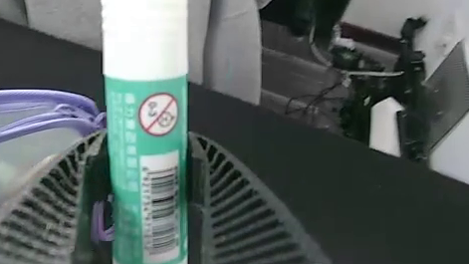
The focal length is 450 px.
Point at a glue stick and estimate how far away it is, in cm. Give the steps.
Location: (145, 134)
Endpoints: (108, 147), (187, 147)
Apparent size = 187 − 108 = 79 px
Physical size ≈ 2.2 cm
Distance from the camera = focal length × physical size / apparent size = 450 × 2.2 / 79 = 12.5 cm
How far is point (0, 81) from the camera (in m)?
0.558
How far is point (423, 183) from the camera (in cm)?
50.2
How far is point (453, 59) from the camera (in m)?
1.322
